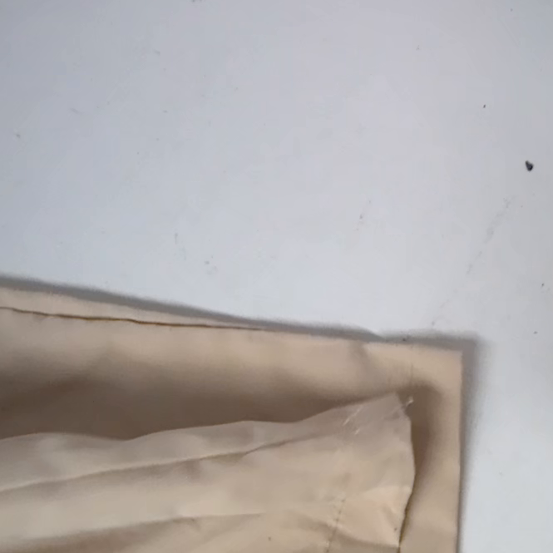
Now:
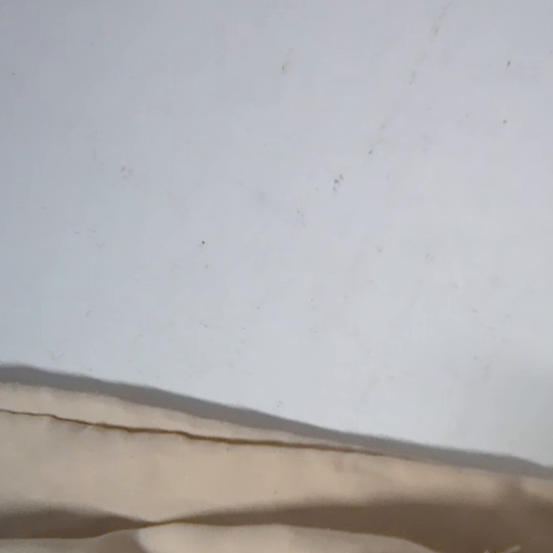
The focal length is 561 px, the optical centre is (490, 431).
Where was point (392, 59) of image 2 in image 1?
[456, 247]
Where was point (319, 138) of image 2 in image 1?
[393, 298]
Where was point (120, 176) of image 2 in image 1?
[208, 272]
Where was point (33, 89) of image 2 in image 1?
[104, 141]
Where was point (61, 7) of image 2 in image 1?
[129, 55]
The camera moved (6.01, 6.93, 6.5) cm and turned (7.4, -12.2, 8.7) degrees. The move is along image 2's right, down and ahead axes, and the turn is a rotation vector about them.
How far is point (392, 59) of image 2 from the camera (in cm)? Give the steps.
Same point in image 1: (456, 247)
Lens distortion: small, but non-square pixels can throw off triangulation
Estimated depth ≈ 18.1 cm
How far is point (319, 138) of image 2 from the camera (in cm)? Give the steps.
Same point in image 1: (393, 298)
Lens distortion: small, but non-square pixels can throw off triangulation
Estimated depth ≈ 18.0 cm
